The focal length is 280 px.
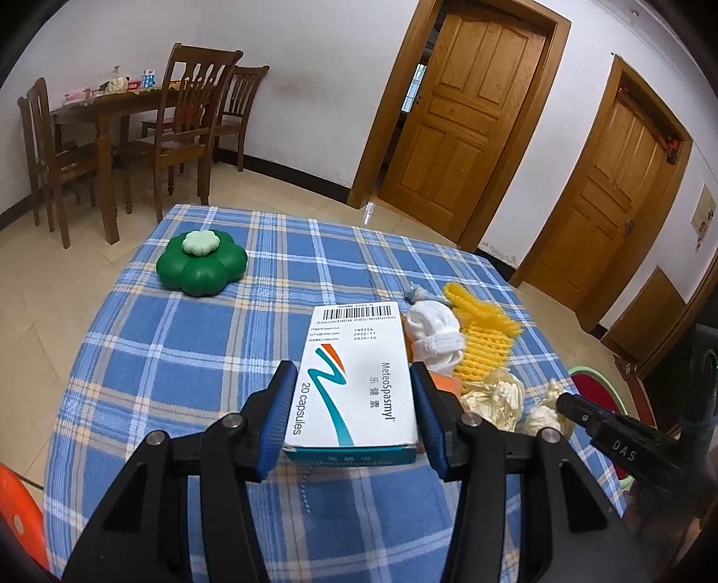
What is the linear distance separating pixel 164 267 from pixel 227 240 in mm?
75

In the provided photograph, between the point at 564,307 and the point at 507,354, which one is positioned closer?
the point at 507,354

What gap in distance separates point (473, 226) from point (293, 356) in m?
1.875

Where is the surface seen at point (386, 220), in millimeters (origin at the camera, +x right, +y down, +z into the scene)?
(222, -557, 1958)

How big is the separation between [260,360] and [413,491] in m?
0.153

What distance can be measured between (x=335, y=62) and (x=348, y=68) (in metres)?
0.113

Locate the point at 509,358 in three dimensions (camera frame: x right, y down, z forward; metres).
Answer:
(0.187, 0.075, 0.293)

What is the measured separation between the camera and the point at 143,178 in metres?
1.551

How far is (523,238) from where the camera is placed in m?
1.644

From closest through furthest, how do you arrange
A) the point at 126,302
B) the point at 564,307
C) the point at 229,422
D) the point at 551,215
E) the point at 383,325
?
1. the point at 229,422
2. the point at 383,325
3. the point at 126,302
4. the point at 551,215
5. the point at 564,307

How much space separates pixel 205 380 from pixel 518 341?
363 millimetres

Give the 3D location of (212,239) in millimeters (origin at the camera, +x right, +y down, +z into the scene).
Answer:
(-141, -56, 242)

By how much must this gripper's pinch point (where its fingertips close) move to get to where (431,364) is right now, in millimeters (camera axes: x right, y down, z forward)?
(57, 17, 69)

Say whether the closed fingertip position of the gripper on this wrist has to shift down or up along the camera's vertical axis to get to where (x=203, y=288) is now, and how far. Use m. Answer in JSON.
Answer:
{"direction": "up", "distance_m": 0.043}

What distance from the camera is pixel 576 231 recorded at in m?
1.606

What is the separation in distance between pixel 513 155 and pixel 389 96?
34.86 inches

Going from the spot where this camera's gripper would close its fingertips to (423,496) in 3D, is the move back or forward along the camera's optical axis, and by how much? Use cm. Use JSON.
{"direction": "forward", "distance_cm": 2.2}

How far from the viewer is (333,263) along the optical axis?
0.335m

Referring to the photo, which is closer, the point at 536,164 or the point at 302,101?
the point at 536,164

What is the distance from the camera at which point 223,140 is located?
194.2 centimetres

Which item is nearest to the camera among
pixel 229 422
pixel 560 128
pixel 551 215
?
pixel 229 422

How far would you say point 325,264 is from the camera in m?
0.328

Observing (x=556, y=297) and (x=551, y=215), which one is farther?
(x=556, y=297)

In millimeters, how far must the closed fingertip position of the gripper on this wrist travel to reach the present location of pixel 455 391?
81

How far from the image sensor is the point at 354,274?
33.2 cm

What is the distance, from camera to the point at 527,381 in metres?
0.269

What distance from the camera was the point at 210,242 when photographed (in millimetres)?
238
